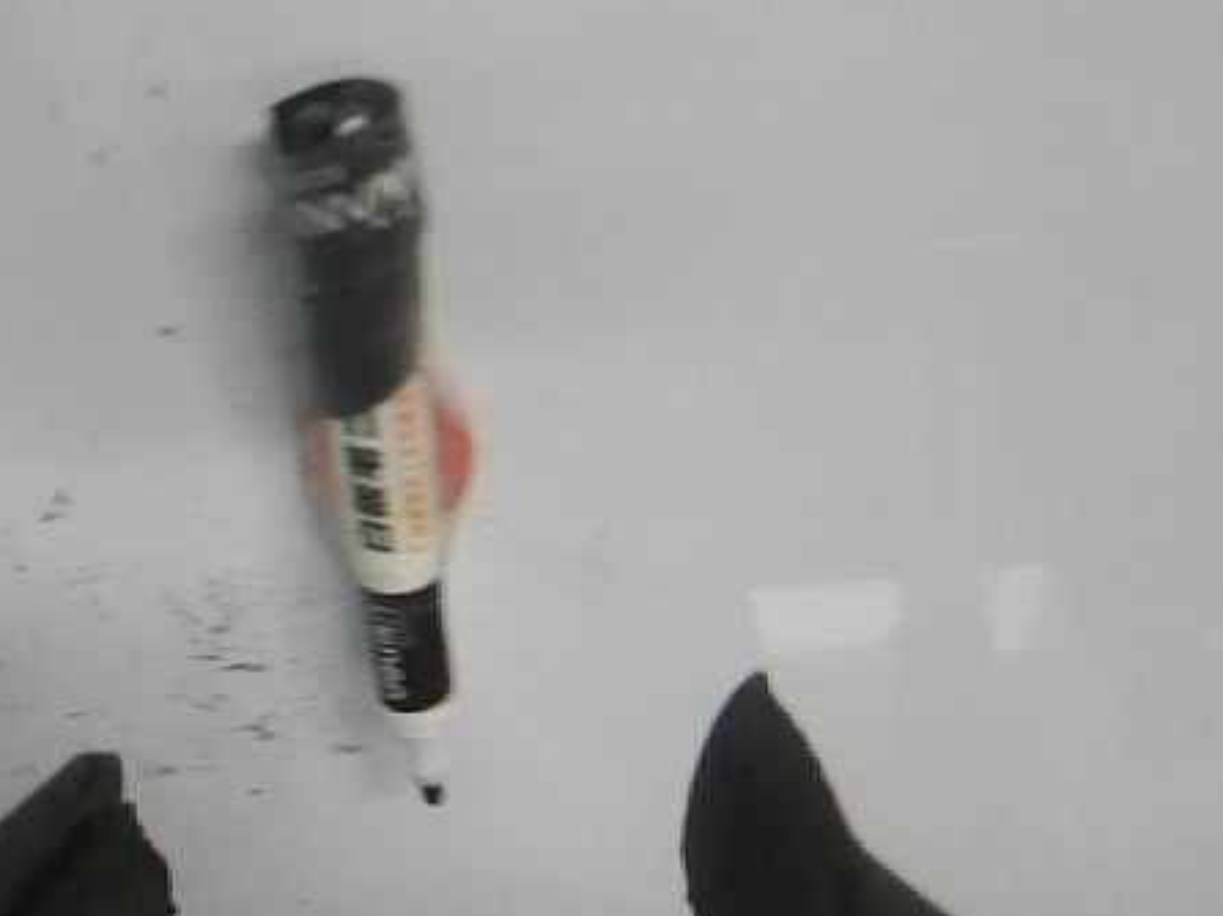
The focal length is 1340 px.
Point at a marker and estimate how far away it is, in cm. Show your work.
Location: (388, 453)
Opposite edges: (309, 450), (467, 433)
Size in the image = √((467 − 309)² + (450 − 433)²) = 159 px
Physical size ≈ 2.7 cm
Distance from the camera = focal length × physical size ÷ size in the image = 1340 × 2.7 ÷ 159 = 22.8 cm
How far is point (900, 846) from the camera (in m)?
0.310
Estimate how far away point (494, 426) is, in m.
0.241
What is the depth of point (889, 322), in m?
0.231
